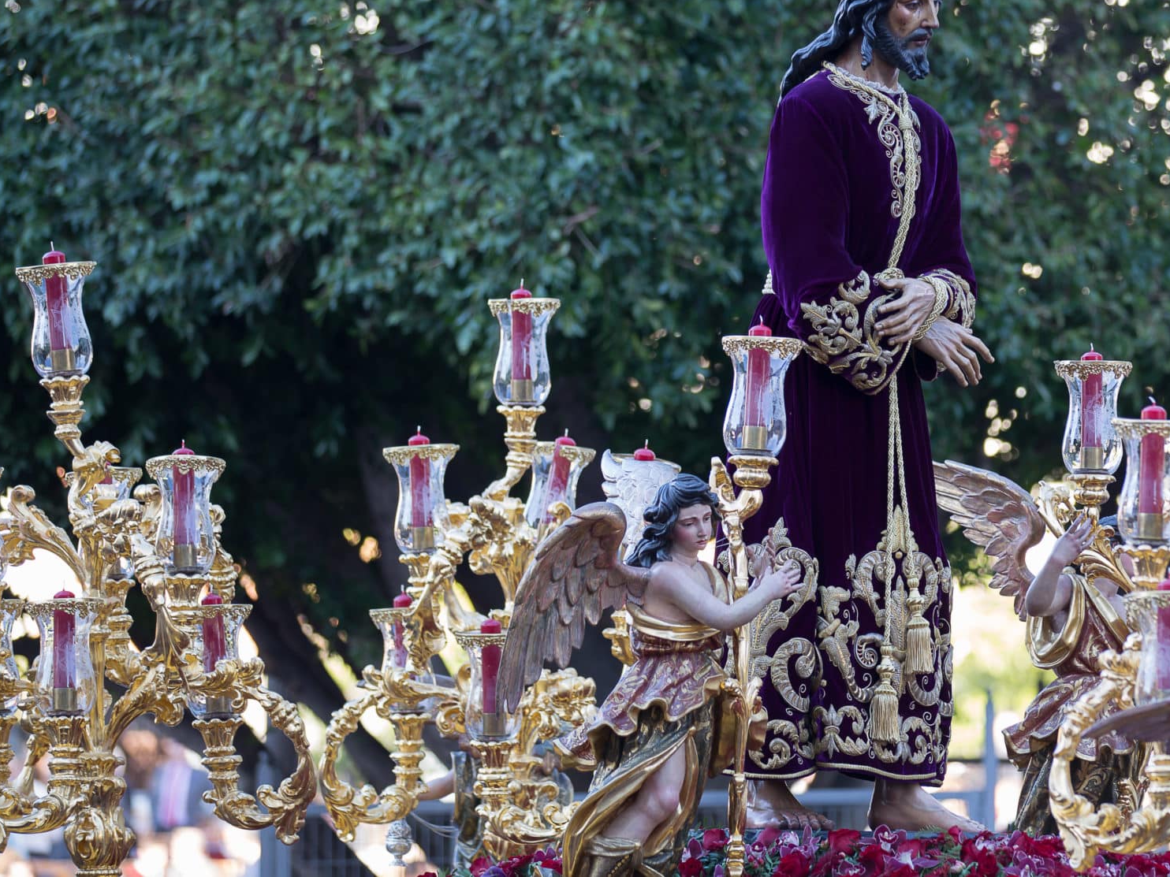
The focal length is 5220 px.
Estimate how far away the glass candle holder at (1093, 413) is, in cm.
1509.4
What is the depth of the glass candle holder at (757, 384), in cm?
1233.6
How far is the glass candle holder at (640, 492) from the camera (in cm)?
1379.7
